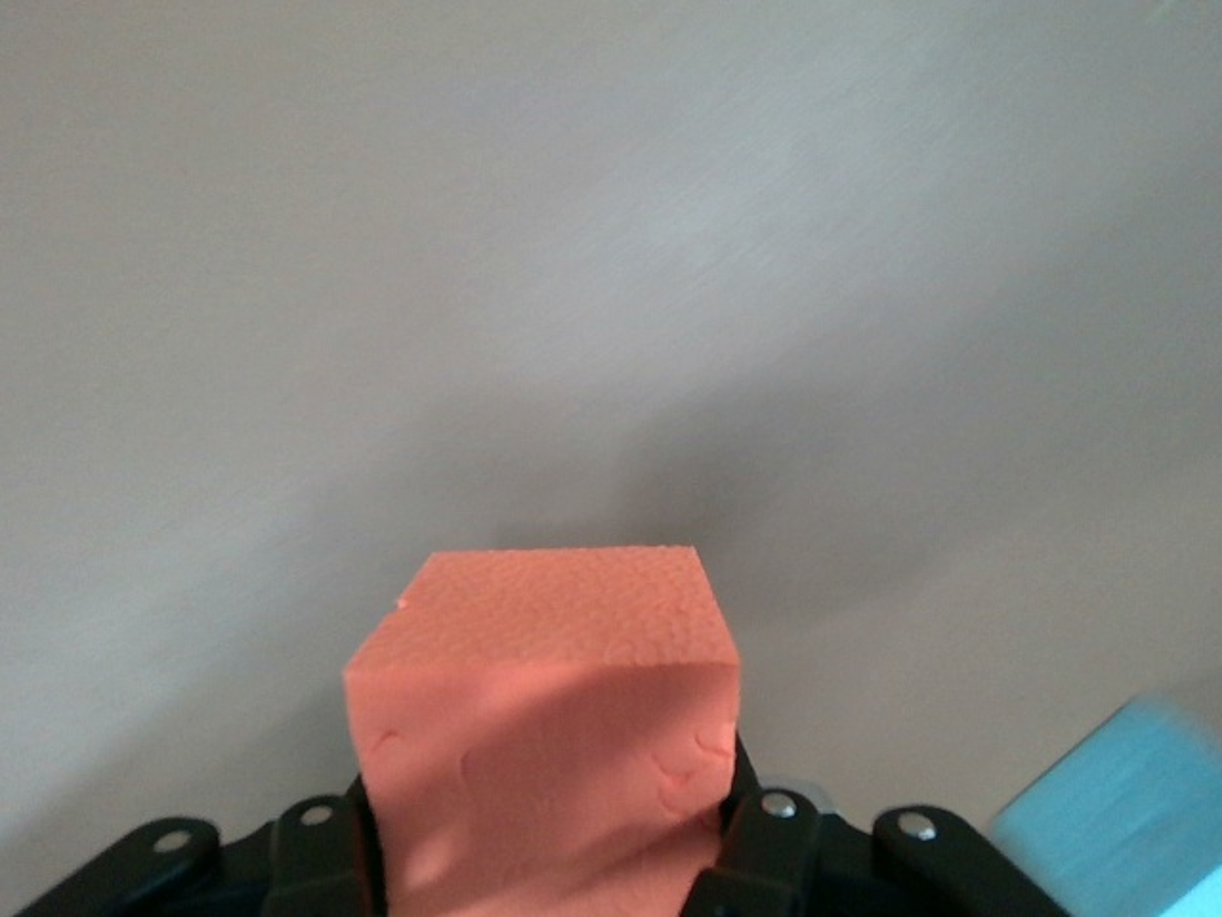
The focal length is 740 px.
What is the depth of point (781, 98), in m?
0.211
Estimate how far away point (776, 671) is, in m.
0.237
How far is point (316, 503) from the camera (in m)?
0.233
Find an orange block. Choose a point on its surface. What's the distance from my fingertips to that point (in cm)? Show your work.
Where the fingertips would meet: pixel (567, 730), depth ≈ 16.4 cm
Orange block: pixel (545, 696), depth ≈ 10.8 cm
Forward = object depth - fingertip depth = 10.8 - 16.4 = -5.6 cm
Right of the fingertips ≈ 0.1 cm
Down from the fingertips ≈ -2.6 cm
Distance = sqrt(forward^2 + right^2 + down^2) = sqrt((-5.6)^2 + 0.1^2 + (-2.6)^2) = 6.2 cm
